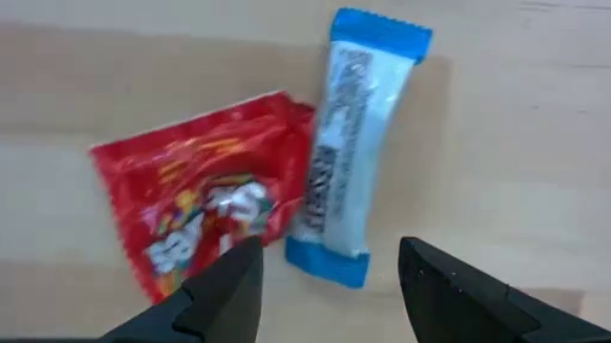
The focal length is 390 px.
How big a vertical shift, in the end effector's frame, aims the gripper at the blue-and-silver wrapped candy bar at pixel <353, 160>? No need to be exact.
Answer:
20 mm up
In the gripper's own frame, what is the left/right and up/down move toward the shiny red flat candy wrapper at pixel <204, 201>? No need to be exact.
Answer:
45 mm left and 5 mm up
What lateral correction lines the TCP up with the blue-and-silver wrapped candy bar at pixel <353, 160>? No need to be exact.
Answer:
5 mm right
Estimate the distance from the camera to the shiny red flat candy wrapper at pixel <204, 201>. No need to be exact.
Answer:
about 136 mm
